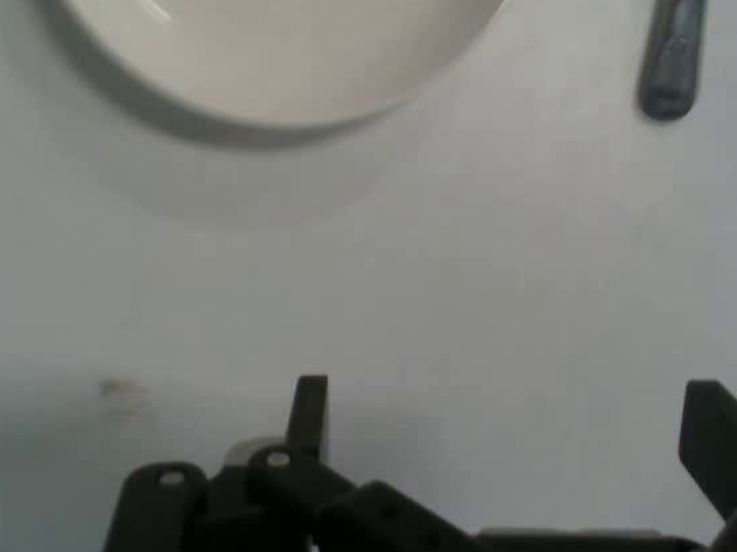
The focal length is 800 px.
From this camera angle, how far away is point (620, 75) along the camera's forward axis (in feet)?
1.076

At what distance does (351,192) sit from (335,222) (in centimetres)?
1.4

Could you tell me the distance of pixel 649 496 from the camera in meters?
0.340

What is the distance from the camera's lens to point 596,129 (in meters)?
0.328

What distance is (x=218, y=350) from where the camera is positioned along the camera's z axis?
0.317 m

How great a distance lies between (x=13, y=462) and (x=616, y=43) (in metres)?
0.289

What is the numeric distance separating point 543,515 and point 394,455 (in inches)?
2.65

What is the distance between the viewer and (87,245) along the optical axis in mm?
309

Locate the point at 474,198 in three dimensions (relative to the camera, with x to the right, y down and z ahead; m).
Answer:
(0.043, -0.031, 0.325)

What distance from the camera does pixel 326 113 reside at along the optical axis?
11.29 inches

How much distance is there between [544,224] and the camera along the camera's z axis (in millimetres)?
328

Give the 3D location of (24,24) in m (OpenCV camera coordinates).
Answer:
(-0.128, -0.094, 0.300)

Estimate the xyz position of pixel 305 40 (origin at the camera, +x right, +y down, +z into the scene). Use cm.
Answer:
(-2.3, -8.7, 29.7)

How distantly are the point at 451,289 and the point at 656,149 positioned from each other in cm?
10.1

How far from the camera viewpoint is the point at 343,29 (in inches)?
11.75

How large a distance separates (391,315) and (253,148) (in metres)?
0.086

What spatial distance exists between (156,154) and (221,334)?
0.074 metres

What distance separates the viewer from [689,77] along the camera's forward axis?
12.72 inches
